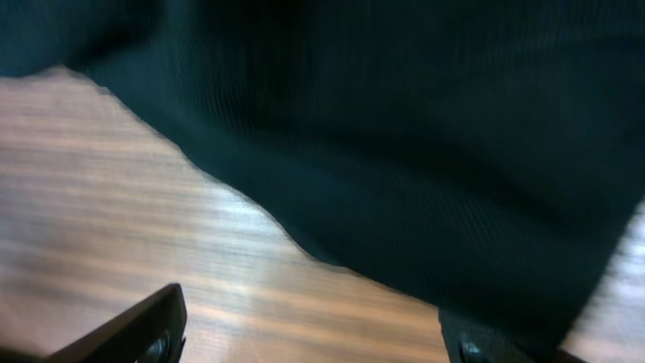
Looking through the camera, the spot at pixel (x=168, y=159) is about 0.134 m away.
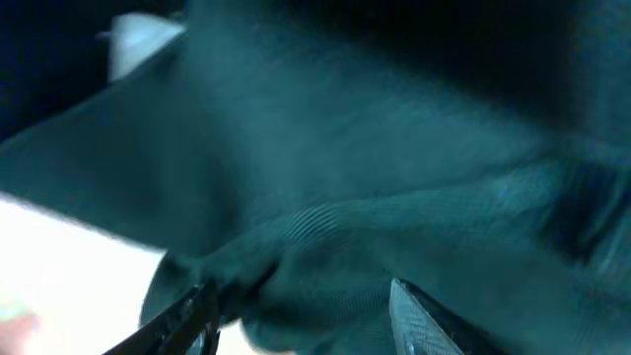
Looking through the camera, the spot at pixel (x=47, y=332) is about 0.256 m away.
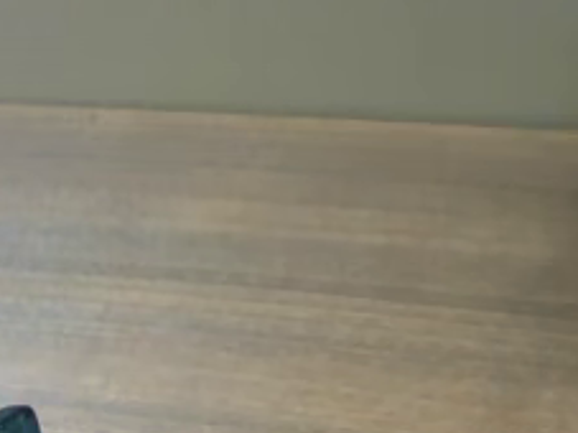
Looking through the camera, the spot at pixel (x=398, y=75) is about 0.622 m away.
